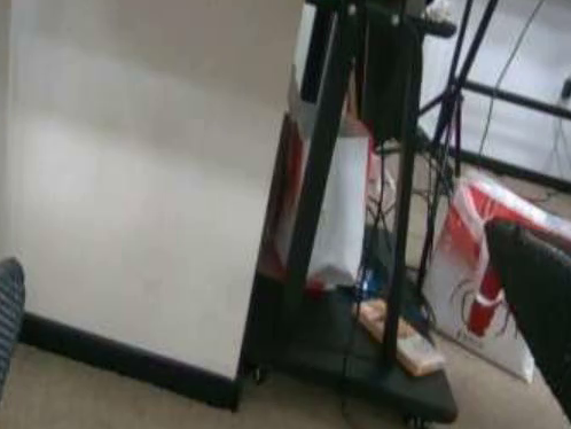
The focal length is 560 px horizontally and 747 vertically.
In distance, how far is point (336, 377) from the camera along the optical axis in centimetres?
104.1

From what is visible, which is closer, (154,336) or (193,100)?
(193,100)

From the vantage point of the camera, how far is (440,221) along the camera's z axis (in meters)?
1.676

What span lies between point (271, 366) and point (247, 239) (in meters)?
0.223

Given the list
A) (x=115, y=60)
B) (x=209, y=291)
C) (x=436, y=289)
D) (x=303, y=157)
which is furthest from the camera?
(x=436, y=289)

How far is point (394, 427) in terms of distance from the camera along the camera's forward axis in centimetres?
110.4

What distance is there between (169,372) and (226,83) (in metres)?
0.398

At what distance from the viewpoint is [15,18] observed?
2.628ft

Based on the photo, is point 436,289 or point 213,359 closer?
point 213,359

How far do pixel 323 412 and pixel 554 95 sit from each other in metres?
2.322

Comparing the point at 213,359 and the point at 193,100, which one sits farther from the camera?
the point at 213,359

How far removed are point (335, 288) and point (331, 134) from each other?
0.366m

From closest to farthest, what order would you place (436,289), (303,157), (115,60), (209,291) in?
(115,60) → (209,291) → (303,157) → (436,289)

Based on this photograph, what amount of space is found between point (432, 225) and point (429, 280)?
5.98 inches

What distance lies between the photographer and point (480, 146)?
9.657 feet

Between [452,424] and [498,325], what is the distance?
0.290 m

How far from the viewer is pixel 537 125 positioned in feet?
9.540

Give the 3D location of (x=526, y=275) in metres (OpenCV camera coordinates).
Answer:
(0.044, 0.009, 0.111)

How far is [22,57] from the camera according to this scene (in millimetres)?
817

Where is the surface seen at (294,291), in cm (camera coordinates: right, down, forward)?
(1.4, 11.0, 105.3)

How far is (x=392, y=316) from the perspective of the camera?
108.8 centimetres

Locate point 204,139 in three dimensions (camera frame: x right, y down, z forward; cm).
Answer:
(-12.6, -8.6, 85.9)

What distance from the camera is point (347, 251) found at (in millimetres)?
1155
